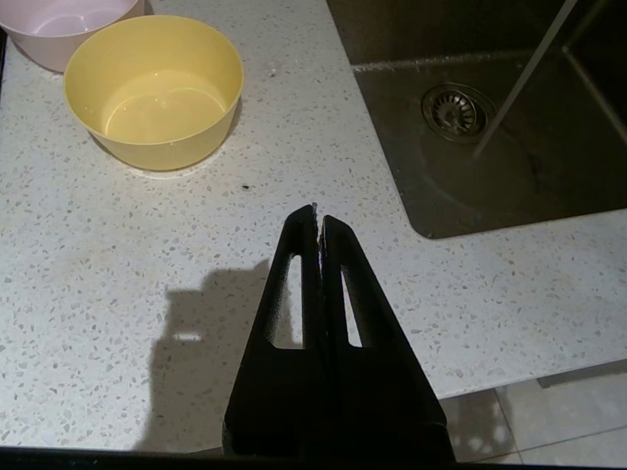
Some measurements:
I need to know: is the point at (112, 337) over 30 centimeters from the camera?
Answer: No
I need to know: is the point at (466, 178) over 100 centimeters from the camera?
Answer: No
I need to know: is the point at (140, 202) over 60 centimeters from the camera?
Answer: No
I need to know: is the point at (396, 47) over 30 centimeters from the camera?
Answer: Yes
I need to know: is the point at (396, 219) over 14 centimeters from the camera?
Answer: Yes
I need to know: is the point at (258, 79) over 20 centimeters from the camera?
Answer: Yes
